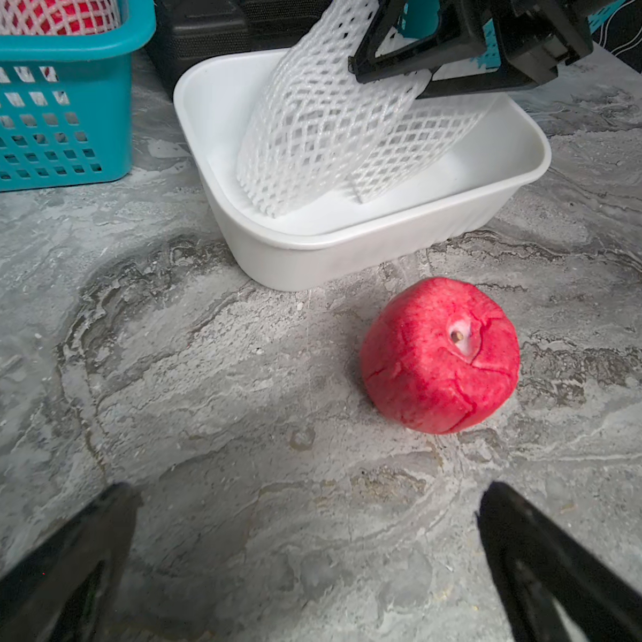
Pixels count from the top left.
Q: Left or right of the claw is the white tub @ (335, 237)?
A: right
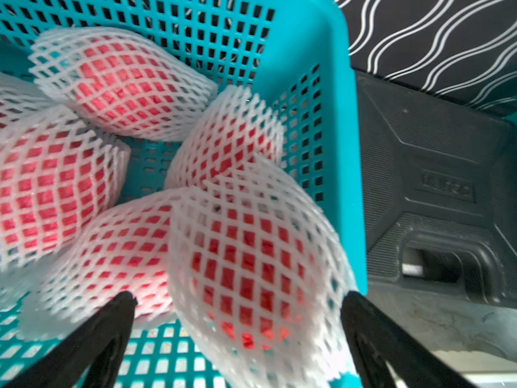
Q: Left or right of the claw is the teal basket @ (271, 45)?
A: right
